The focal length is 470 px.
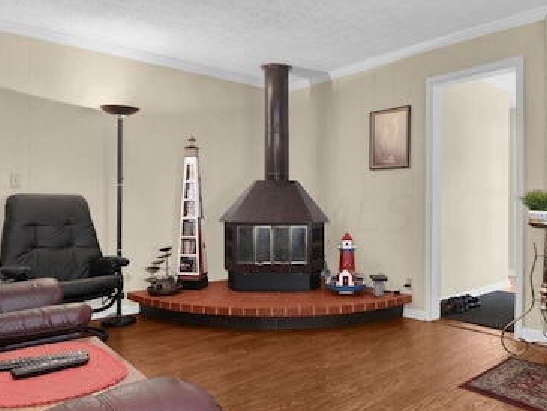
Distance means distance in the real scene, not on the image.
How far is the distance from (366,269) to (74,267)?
8.45 feet

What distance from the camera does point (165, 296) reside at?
166 inches

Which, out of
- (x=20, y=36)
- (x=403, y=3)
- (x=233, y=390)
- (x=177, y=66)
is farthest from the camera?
(x=177, y=66)

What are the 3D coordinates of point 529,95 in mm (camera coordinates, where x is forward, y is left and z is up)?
(3283, -1895, 813)

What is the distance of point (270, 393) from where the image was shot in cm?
250

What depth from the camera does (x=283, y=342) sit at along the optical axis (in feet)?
11.1

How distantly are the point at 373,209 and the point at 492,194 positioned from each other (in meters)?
1.58

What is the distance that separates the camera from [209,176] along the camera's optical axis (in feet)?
16.3

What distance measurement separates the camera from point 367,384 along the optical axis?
2572mm

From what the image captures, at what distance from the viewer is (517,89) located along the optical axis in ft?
11.0

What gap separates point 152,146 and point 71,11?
136 cm

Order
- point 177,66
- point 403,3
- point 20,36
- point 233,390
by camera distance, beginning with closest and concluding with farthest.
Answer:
point 233,390, point 403,3, point 20,36, point 177,66

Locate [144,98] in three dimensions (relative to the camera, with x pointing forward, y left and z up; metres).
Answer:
(4.52, 1.19, 1.00)

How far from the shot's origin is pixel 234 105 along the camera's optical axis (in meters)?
5.14

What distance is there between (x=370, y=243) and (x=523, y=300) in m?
1.54

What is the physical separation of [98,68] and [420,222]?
316 centimetres

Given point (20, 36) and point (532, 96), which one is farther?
point (20, 36)

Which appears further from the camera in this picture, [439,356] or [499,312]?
[499,312]

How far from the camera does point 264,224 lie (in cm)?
427

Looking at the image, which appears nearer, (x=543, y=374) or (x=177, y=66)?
(x=543, y=374)

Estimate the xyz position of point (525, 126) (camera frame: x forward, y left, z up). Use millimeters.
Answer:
(3304, -1873, 584)

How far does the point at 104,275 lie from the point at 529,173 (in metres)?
3.28

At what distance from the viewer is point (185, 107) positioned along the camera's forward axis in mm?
4783
